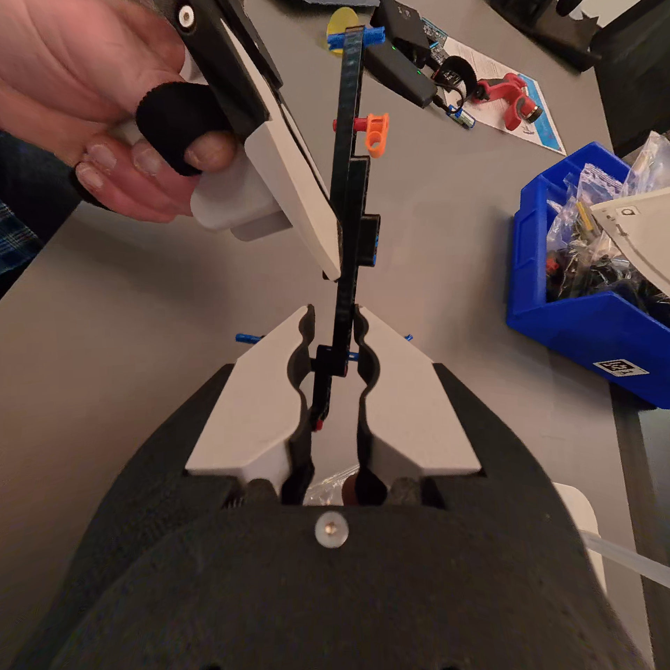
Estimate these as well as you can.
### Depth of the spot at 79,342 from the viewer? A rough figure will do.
Somewhere near 7 inches.

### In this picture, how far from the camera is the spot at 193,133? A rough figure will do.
That's 4 inches.

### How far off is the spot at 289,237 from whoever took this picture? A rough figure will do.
Close to 10 inches.

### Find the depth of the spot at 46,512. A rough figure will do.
Depth: 6 inches.

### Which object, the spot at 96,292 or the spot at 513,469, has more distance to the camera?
That's the spot at 96,292.

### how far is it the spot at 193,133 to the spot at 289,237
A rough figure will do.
~6 inches

